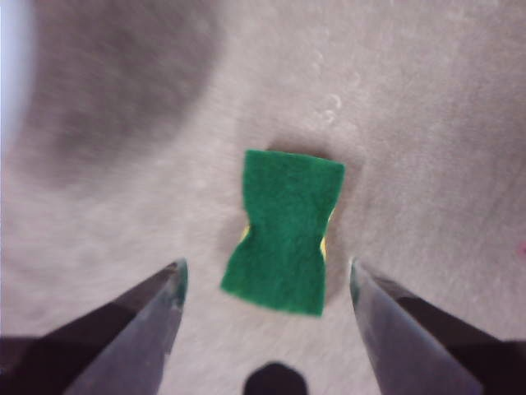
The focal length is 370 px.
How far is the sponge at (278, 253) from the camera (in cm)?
23.3
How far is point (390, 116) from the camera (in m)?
0.269
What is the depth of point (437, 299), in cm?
24.6
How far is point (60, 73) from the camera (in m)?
0.320
